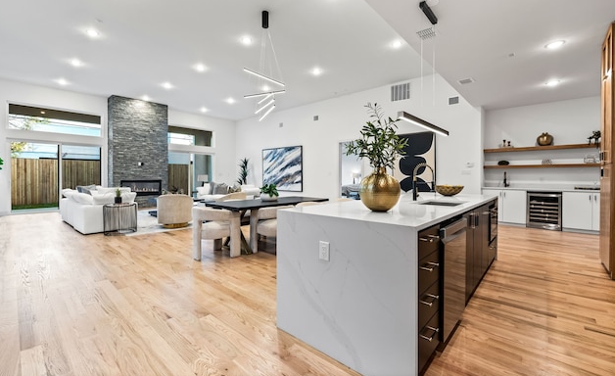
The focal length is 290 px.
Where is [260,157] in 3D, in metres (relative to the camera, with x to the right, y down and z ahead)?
(-1.79, -1.19, 11.07)

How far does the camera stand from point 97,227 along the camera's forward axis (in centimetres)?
531

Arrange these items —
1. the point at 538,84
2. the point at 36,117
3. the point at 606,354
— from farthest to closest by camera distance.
the point at 36,117 → the point at 538,84 → the point at 606,354

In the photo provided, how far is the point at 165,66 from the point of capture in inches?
248

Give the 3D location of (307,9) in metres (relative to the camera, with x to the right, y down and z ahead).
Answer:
(-0.01, -2.51, 4.03)

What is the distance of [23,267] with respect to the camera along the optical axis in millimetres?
3333

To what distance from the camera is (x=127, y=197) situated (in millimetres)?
5598

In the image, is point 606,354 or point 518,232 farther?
point 518,232

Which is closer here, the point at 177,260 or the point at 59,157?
the point at 177,260

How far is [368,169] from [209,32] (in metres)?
5.01

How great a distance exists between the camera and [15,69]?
655cm

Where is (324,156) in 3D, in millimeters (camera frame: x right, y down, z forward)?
(534, -988, 8926)

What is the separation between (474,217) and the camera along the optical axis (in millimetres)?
2387

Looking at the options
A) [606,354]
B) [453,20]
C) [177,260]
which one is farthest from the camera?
[177,260]

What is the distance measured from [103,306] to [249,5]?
3962 mm

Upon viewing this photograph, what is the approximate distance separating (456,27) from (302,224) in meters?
2.86

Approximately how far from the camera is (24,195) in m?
8.46

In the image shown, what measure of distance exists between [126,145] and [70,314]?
798 centimetres

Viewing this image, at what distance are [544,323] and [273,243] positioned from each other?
3462 millimetres

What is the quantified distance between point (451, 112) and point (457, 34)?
361 centimetres

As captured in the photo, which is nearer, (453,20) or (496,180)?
(453,20)

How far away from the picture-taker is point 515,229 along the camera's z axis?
223 inches

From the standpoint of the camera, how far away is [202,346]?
5.91ft
